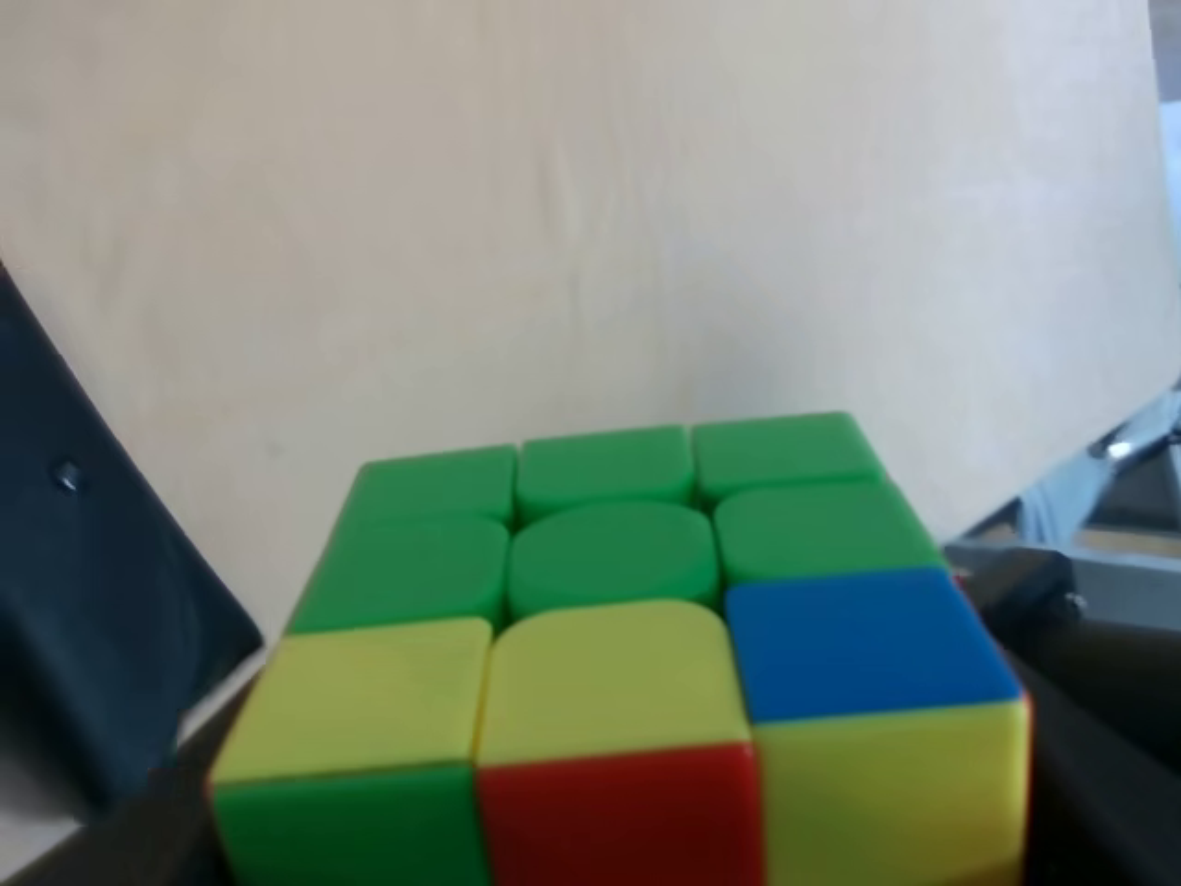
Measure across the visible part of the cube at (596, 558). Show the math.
Real size: about 1.8 cm
Edges: (509, 564), (714, 551)
Apparent size = sqrt((714 - 509)^2 + (564 - 551)^2) = 205 px
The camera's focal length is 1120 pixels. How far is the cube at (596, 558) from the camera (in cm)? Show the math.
Distance from the camera = focal length * real size / apparent size = 1120 * 1.8 / 205 = 9.8 cm
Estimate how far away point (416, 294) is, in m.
0.391
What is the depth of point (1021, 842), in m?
0.075
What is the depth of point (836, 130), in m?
0.520
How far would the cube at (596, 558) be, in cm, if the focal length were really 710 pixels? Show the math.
Distance from the camera = focal length * real size / apparent size = 710 * 1.8 / 205 = 6.2 cm
